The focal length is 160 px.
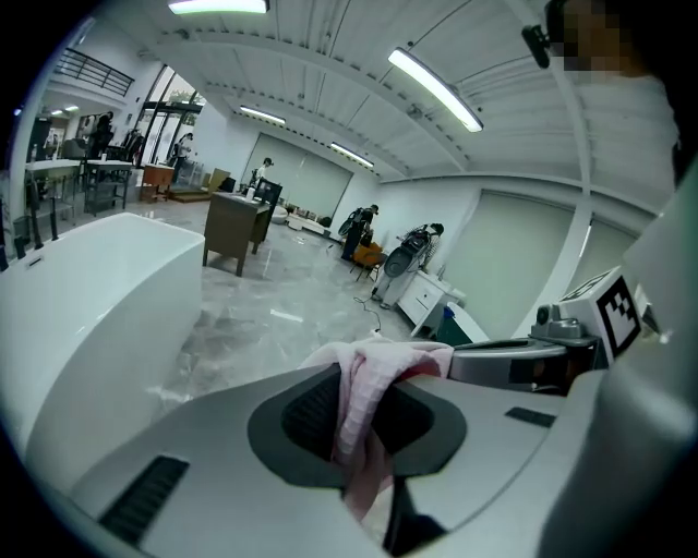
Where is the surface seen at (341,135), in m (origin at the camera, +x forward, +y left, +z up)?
(3.032, 0.254, 3.310)

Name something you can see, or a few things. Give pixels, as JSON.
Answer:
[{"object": "cloth", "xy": [365, 398]}]

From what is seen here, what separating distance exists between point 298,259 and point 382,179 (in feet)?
13.882

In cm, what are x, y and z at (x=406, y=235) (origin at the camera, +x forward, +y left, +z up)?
(238.2, -80.2, 68.2)

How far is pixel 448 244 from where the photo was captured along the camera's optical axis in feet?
8.537

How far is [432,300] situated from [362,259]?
2.052 meters

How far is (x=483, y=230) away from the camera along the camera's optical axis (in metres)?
2.171

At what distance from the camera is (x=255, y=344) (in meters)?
0.990

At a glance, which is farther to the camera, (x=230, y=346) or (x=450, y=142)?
(x=450, y=142)

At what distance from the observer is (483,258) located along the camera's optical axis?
2.100 m

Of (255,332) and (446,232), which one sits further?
(446,232)

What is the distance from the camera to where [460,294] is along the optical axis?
6.754 ft

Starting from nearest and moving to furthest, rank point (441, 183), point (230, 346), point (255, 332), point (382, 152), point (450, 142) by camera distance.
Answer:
point (230, 346)
point (255, 332)
point (450, 142)
point (441, 183)
point (382, 152)

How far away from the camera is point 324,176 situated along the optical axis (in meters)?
4.554

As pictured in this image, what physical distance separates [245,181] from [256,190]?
10.150 feet

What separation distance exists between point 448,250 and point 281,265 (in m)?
2.722

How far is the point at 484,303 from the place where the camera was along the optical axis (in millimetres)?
1936

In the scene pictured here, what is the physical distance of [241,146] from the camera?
354.6 centimetres
